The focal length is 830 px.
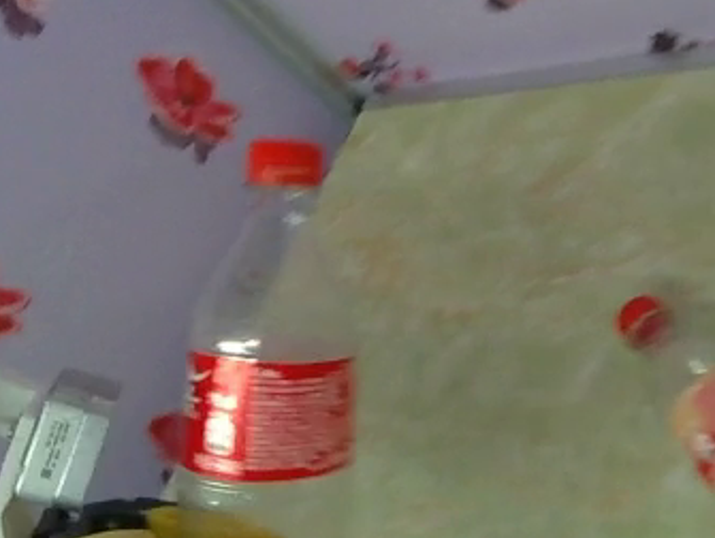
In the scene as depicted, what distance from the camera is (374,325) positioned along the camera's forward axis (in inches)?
27.45

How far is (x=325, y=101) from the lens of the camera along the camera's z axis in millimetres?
942

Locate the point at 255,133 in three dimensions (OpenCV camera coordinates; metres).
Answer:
(-0.107, -0.144, 0.899)

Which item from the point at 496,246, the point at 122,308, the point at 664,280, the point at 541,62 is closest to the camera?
the point at 664,280

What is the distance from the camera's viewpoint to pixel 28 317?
77.6cm

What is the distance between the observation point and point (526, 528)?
499 millimetres

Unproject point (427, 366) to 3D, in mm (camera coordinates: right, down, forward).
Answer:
(54, 73, 627)

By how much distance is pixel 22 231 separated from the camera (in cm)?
76.8

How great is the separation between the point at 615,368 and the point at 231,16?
0.564 metres

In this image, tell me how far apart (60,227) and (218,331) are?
20.29 inches

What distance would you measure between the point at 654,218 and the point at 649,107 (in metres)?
0.106

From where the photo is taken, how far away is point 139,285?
32.89 inches

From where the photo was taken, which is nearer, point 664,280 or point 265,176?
point 265,176

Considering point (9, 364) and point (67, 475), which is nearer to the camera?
point (67, 475)

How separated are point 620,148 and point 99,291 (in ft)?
1.625

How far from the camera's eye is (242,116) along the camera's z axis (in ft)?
2.916

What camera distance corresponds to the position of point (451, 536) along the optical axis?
534 mm

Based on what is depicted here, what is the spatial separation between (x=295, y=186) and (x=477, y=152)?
416 millimetres

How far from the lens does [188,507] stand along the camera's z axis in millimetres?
327

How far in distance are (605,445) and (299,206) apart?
0.262 m

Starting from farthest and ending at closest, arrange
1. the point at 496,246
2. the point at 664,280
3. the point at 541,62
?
the point at 541,62 → the point at 496,246 → the point at 664,280

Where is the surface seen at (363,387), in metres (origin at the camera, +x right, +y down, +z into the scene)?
(0.007, 0.093, 0.667)
